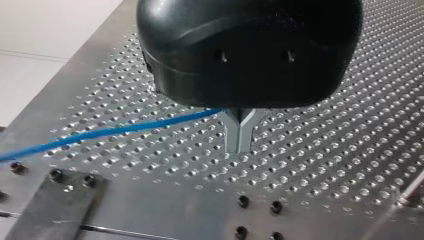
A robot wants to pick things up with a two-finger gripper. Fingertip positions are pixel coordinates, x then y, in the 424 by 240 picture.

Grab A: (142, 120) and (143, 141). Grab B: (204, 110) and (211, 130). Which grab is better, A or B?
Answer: A

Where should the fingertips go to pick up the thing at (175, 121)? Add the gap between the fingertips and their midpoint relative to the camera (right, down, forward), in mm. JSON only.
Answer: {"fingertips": [[131, 123], [134, 141]], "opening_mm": 30, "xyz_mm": [-88, 6, 328]}

